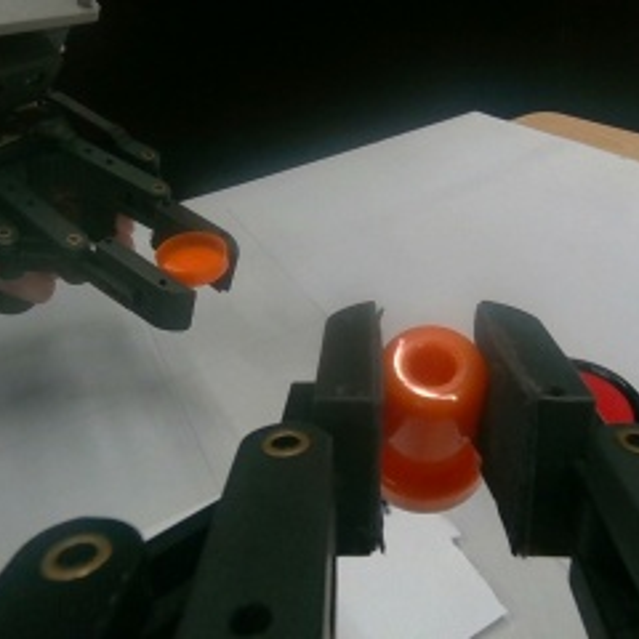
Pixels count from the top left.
To push the orange bottle seen at column 435, row 366 off the farther of the photo's left and right edges, which side of it do I poke, left or right?
Right
If you swept your gaze across the photo from one side edge to the other, which edge, left or right, should you start from to reach the orange bottle seen at column 435, row 366 as early as possible?
Right
